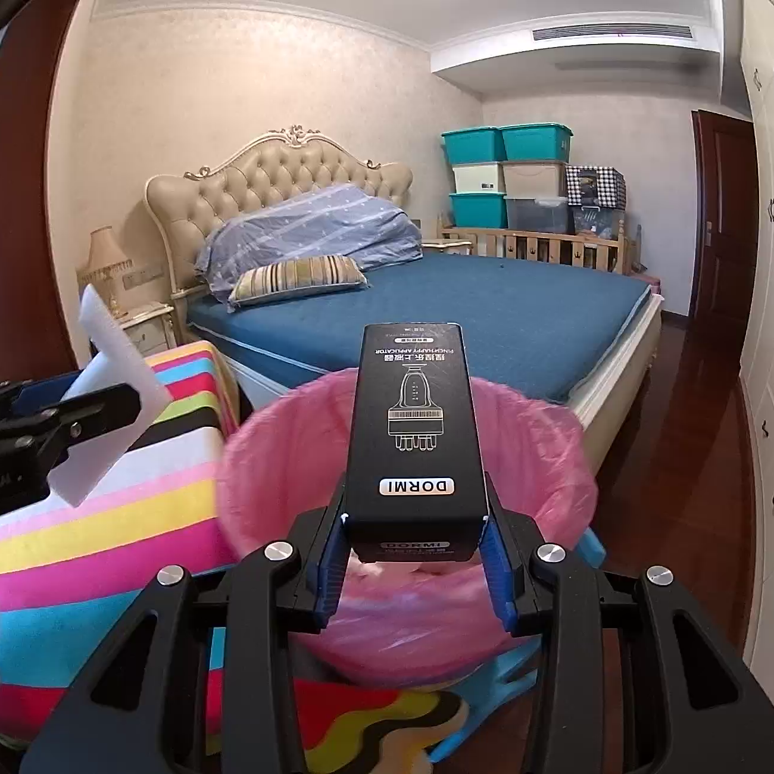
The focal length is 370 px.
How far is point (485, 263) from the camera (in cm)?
184.2
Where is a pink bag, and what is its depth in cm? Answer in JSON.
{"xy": [427, 624], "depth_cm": 13.0}
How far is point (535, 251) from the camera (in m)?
2.707
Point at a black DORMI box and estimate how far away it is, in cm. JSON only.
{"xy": [417, 501], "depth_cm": 9.4}
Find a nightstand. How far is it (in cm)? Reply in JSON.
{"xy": [149, 326], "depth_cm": 138.6}
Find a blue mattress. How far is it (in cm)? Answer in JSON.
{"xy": [539, 326], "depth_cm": 87.8}
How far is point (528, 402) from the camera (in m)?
0.260
